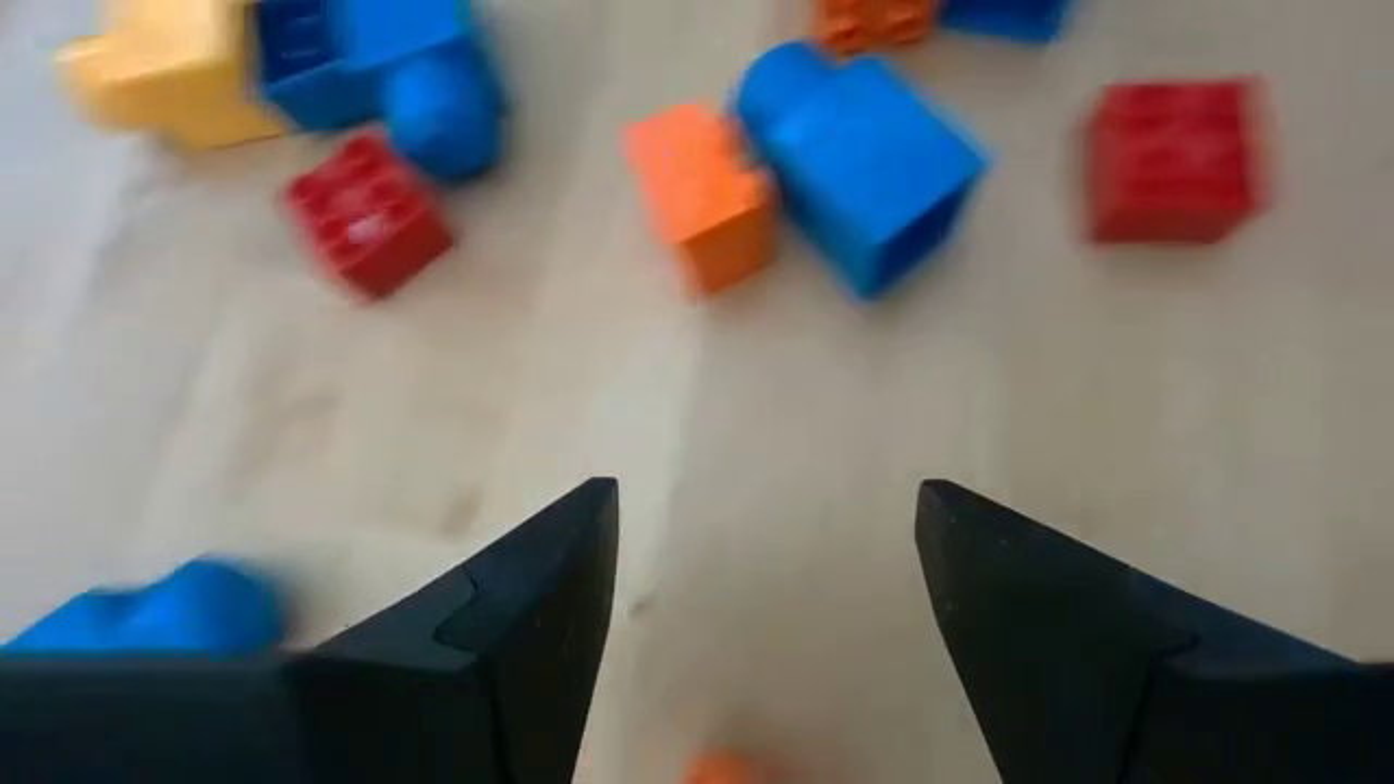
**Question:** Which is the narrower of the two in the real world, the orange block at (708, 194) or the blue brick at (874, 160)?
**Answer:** orange block

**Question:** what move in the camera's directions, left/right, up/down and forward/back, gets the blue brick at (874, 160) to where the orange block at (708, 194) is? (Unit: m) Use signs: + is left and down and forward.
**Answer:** (0.036, 0.007, 0.003)

